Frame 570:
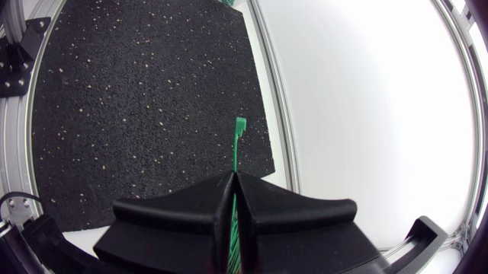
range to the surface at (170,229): 3.5 cm.
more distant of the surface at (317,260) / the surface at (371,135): The surface at (371,135).
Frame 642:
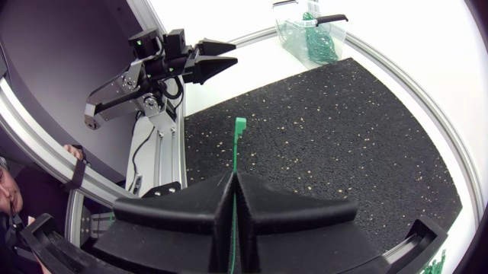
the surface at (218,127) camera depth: 44.1 cm.
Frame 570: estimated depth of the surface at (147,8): 30.1 cm.
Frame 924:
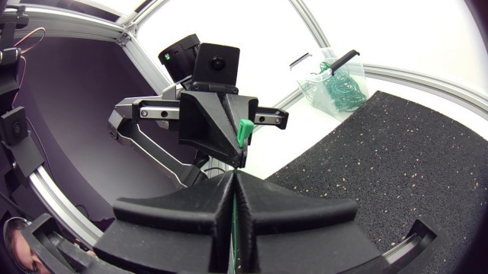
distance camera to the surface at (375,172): 25.5 cm.
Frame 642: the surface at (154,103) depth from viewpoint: 37.7 cm.
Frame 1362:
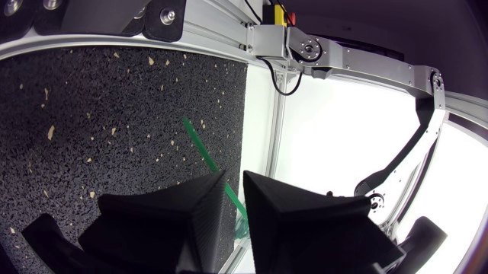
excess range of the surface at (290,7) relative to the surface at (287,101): 135.5 cm.
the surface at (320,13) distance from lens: 196.9 cm.
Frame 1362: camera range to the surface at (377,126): 54.4 cm.
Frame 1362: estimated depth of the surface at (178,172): 20.3 cm.
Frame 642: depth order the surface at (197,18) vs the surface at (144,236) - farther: The surface at (197,18).
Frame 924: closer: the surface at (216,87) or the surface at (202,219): The surface at (202,219).
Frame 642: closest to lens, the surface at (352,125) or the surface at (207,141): The surface at (352,125).
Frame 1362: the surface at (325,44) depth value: 22.4 cm.
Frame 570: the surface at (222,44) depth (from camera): 45.8 cm.
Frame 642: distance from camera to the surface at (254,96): 47.1 cm.
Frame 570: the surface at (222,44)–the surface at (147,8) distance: 23.7 cm.
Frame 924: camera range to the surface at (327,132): 47.0 cm.
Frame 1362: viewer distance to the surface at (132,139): 13.5 cm.
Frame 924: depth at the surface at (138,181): 141.6 cm.
